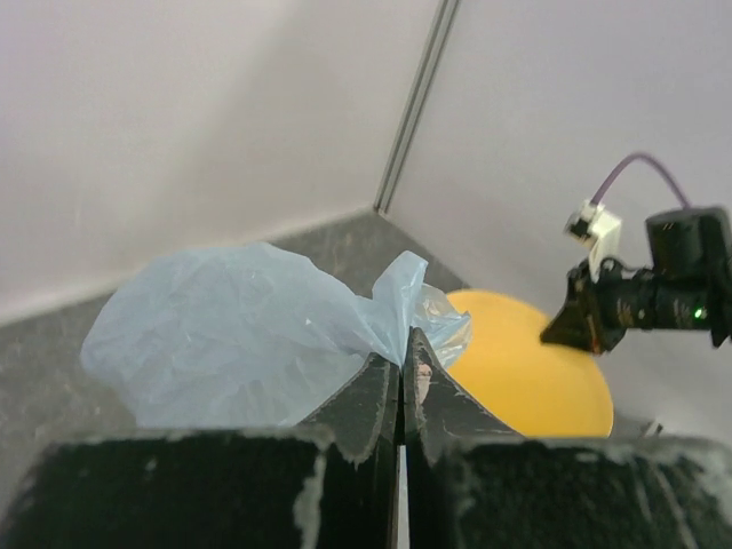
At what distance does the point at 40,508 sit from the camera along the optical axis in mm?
32

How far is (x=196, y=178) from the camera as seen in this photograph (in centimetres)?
79.8

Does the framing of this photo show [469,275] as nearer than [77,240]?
No

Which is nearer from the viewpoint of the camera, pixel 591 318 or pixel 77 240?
pixel 591 318

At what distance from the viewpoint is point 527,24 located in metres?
0.81

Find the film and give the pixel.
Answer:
(237,332)

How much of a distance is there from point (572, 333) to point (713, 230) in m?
0.19

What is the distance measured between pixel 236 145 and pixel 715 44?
2.342 feet

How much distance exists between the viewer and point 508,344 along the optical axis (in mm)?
593

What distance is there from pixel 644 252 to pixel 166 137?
759mm

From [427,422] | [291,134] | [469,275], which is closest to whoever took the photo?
[427,422]

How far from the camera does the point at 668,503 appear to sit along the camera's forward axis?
0.03 metres

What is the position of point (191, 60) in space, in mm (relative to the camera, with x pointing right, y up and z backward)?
(-231, 286, -679)

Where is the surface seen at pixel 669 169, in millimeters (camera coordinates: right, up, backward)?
(466, 161, -716)

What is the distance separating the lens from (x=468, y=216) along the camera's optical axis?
1021 mm

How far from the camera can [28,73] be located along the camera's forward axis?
22.43 inches

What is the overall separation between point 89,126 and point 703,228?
698 mm

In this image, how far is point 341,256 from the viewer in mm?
982
